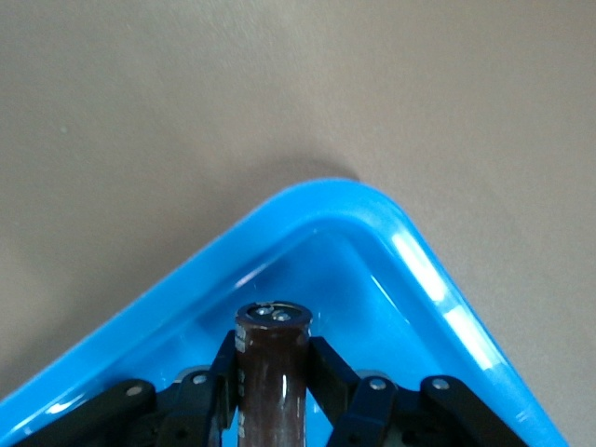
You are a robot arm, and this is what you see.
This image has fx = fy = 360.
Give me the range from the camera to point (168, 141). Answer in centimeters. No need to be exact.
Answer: ~16 centimeters.
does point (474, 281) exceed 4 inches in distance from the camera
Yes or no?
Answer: Yes.
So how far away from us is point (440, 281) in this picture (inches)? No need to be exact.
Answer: ~5 inches.
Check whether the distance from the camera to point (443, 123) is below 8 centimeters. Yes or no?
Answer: No.
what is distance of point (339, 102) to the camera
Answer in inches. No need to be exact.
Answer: ~6 inches.
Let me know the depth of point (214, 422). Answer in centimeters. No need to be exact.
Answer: ~10 centimeters.
